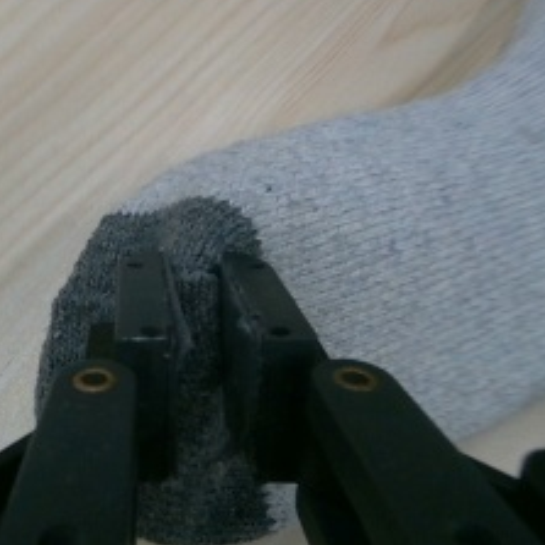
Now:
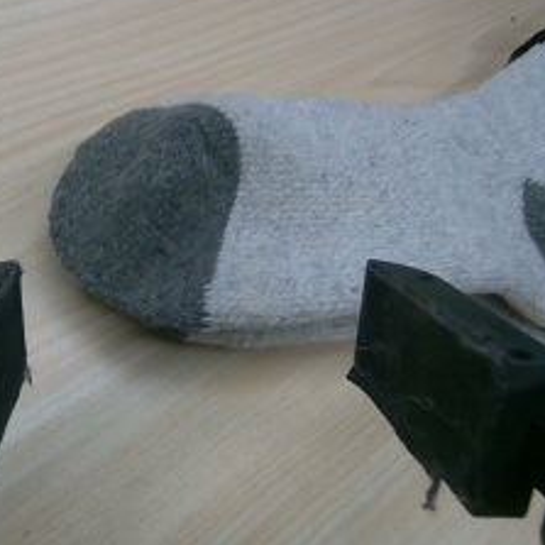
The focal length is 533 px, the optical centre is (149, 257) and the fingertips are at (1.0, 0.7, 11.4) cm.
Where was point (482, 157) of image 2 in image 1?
out of view
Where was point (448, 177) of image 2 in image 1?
[530, 195]
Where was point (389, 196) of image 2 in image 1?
[476, 247]
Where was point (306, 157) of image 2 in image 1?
[364, 225]
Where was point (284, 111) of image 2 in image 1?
[314, 150]
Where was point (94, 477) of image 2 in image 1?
out of view
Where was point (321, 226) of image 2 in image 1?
[397, 320]
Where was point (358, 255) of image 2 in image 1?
[443, 361]
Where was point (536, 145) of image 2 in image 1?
out of view
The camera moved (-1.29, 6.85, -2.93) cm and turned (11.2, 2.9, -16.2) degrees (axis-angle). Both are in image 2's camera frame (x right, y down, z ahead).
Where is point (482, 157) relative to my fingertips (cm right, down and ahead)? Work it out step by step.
In image 1: out of view, so can't triangulate
Depth by eye ≈ 19.9 cm
Right of the camera ≈ 12.6 cm
Down from the camera ≈ -3.8 cm
From the fingertips = (right, down, depth) - fingertips = (12.6, -3.8, 19.9) - (1.0, 0.7, 11.4) = (11.6, -4.5, 8.5) cm
Between the fingers? no
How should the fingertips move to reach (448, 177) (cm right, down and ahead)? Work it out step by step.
In image 1: (530, 195)
Lens distortion: small
With the camera's turn undone = (530, 195) rotated by (-11.2, -2.9, 16.2) degrees = (484, 402)
Parallax in y = 402 - 177 = 225 px
Pixels from centre = 402 - 257 = 145 px
Depth = (focal length · move down - pixels from centre · move ahead) / parallax = (533 · 6.85 - 145 · (-2.93)) / 225 = (3651.05 - (-424.85)) / 225 = 4075.9 / 225 = 18.1 cm
Right of the camera = (x - centre x) · depth / focal length = (448 - 149) · 18.1 / 533 = 10.2 cm
Down from the camera = (y - centre y) · depth / focal length = (177 - 257) · 18.1 / 533 = -2.7 cm
From the fingertips = (right, down, depth) - fingertips = (10.2, -2.7, 18.1) - (1.0, 0.7, 11.4) = (9.2, -3.4, 6.7) cm
Between the fingers? no
